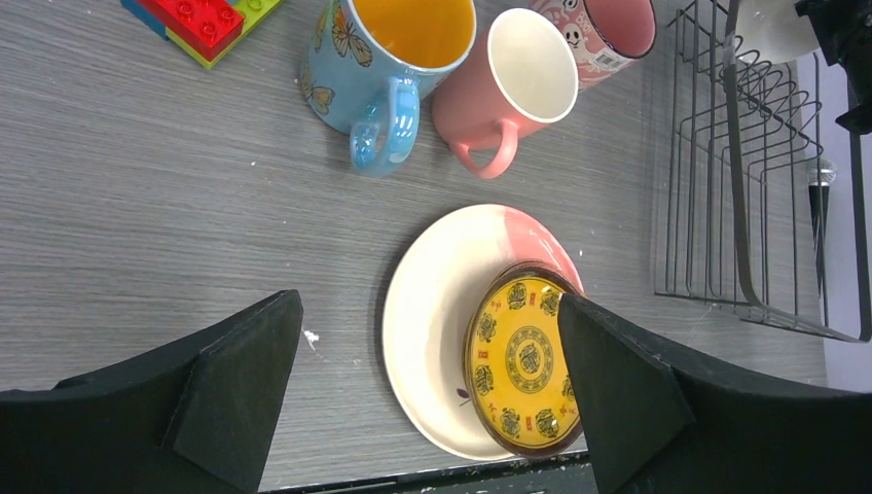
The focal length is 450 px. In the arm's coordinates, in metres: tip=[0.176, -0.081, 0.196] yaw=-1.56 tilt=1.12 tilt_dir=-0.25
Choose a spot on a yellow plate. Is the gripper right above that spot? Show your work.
Yellow plate: pixel (516, 375)
Spot straight below the gripper: (302, 315)
Offset right in the image ≈ 0.170 m
Offset up in the image ≈ -0.046 m
Image right, in the arm's axes = (cos(yaw), sin(yaw)) = (cos(-1.56), sin(-1.56)) = (0.011, -1.000)
Image up, in the arm's axes = (-sin(yaw), cos(yaw)) = (1.000, 0.011)
Move = offset right × image right + offset up × image up = 0.170 × (0.011, -1.000) + (-0.046) × (1.000, 0.011) = (-0.044, -0.171) m
New position = tip + move = (0.176, -0.081) + (-0.044, -0.171) = (0.132, -0.252) m
Distance to move = √((-0.044)² + (-0.171)²) = 0.177 m
Lined up (within 0.02 m)? 0.177 ≥ 0.02, so no
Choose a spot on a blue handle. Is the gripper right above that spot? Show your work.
Blue handle: pixel (392, 113)
Spot straight below the gripper: (302, 315)
Offset right in the image ≈ 0.022 m
Offset up in the image ≈ 0.111 m
Image right, in the arm's axes = (cos(yaw), sin(yaw)) = (cos(-1.56), sin(-1.56)) = (0.011, -1.000)
Image up, in the arm's axes = (-sin(yaw), cos(yaw)) = (1.000, 0.011)
Move = offset right × image right + offset up × image up = 0.022 × (0.011, -1.000) + 0.111 × (1.000, 0.011) = (0.111, -0.021) m
New position = tip + move = (0.176, -0.081) + (0.111, -0.021) = (0.287, -0.102) m
Distance to move = √(0.111² + (-0.021)²) = 0.113 m
Lined up (within 0.02 m)? 0.113 ≥ 0.02, so no
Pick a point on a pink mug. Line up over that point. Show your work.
Pink mug: pixel (524, 79)
Spot straight below the gripper: (302, 315)
Offset right in the image ≈ 0.145 m
Offset up in the image ≈ 0.182 m
Image right, in the arm's axes = (cos(yaw), sin(yaw)) = (cos(-1.56), sin(-1.56)) = (0.011, -1.000)
Image up, in the arm's axes = (-sin(yaw), cos(yaw)) = (1.000, 0.011)
Move = offset right × image right + offset up × image up = 0.145 × (0.011, -1.000) + 0.182 × (1.000, 0.011) = (0.184, -0.143) m
New position = tip + move = (0.176, -0.081) + (0.184, -0.143) = (0.360, -0.224) m
Distance to move = √(0.184² + (-0.143)²) = 0.233 m
Already lined up (within 0.02 m)? 0.233 ≥ 0.02, so no
